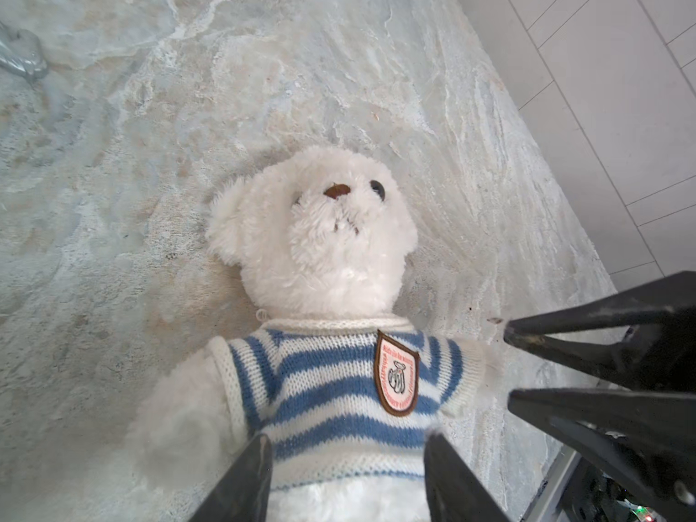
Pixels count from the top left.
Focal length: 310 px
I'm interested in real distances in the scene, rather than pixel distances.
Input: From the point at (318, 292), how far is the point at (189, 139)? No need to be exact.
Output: 17 centimeters
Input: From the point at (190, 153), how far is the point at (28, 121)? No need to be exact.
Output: 9 centimeters
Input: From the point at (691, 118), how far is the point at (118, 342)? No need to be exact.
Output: 72 centimeters
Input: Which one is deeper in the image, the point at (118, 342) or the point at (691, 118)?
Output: the point at (691, 118)
